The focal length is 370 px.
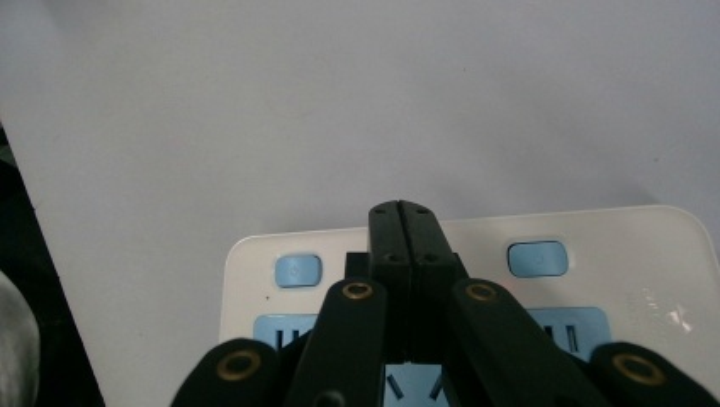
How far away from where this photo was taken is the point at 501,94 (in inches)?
6.57

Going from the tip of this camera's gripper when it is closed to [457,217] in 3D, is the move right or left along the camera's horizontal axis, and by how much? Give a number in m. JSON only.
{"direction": "right", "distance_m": 0.033}

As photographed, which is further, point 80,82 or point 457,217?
point 80,82

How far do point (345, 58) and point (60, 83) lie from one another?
0.202 metres

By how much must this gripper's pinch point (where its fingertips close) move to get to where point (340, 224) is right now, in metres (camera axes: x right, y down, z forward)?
(-0.017, 0.003, 0.057)

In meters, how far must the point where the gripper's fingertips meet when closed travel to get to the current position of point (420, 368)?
0.046

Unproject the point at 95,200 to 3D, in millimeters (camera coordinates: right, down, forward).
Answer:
(-152, -1, 211)

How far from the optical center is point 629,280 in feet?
0.364

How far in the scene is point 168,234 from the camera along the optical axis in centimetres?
19.2

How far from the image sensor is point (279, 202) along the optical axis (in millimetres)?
181

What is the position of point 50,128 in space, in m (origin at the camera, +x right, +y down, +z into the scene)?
(-0.201, -0.049, 0.238)

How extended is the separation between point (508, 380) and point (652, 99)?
156mm

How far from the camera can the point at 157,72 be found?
227 millimetres

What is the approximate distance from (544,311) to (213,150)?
0.173 metres

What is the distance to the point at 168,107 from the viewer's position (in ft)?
0.710

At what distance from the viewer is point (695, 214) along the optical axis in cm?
13.5

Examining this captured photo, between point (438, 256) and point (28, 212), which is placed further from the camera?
point (28, 212)

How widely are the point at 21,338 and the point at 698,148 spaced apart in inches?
17.39

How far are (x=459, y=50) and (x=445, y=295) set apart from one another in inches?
5.61

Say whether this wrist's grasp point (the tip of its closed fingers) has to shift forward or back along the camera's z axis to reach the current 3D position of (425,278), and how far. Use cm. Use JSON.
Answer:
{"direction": "back", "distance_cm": 3.8}

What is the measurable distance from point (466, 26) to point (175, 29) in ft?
0.587

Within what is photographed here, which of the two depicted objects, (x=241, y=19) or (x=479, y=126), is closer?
(x=479, y=126)

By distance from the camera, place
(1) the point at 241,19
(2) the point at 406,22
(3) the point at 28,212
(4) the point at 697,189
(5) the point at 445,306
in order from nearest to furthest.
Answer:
(5) the point at 445,306 < (4) the point at 697,189 < (2) the point at 406,22 < (1) the point at 241,19 < (3) the point at 28,212

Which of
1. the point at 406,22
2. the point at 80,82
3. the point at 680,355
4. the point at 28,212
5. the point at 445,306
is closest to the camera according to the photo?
the point at 445,306

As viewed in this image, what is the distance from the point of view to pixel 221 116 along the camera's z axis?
0.204 metres

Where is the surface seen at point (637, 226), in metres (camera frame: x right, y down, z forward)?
(0.087, 0.007, 0.115)

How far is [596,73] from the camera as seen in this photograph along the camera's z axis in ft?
0.519
